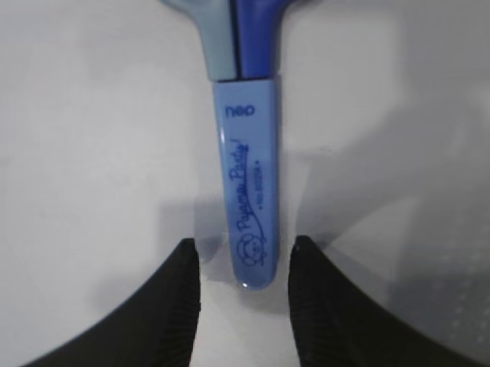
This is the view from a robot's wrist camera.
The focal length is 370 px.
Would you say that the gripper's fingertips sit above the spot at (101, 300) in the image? yes
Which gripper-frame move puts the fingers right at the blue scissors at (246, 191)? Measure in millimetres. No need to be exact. 1 mm to the right, 18 mm up, 4 mm forward
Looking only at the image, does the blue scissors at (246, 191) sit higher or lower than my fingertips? higher
